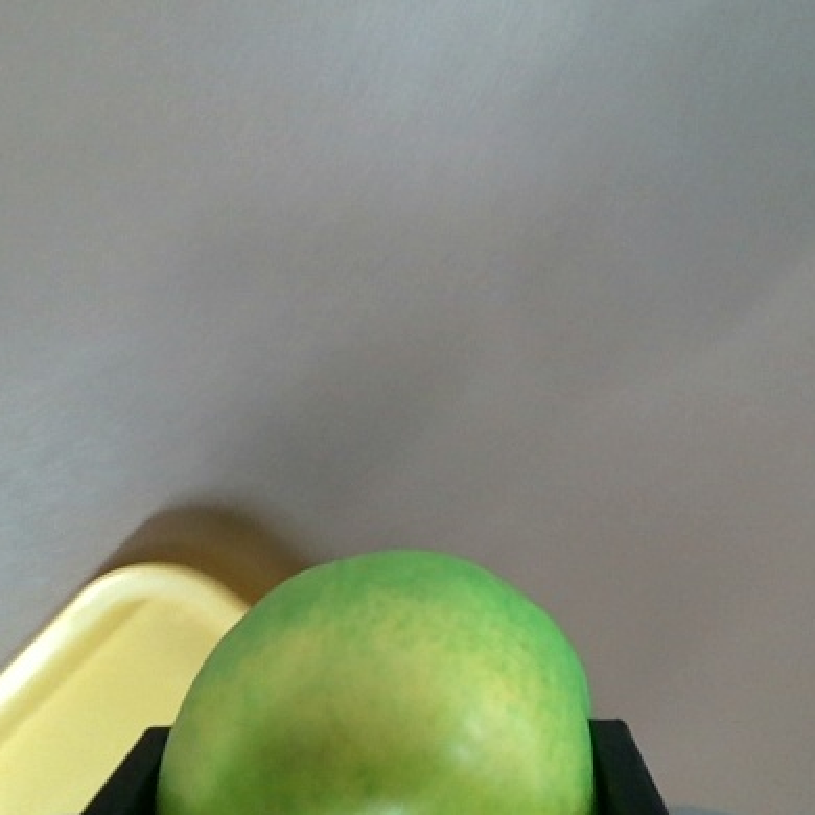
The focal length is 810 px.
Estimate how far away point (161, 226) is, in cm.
28.3
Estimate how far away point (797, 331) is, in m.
0.304
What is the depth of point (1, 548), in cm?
32.7
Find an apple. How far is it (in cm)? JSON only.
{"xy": [377, 780], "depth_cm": 11.9}
